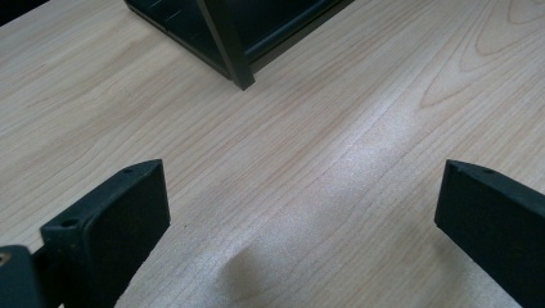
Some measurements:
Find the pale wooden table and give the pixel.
(360, 121)

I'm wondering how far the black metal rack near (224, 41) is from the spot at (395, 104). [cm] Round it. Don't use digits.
Fourteen centimetres.

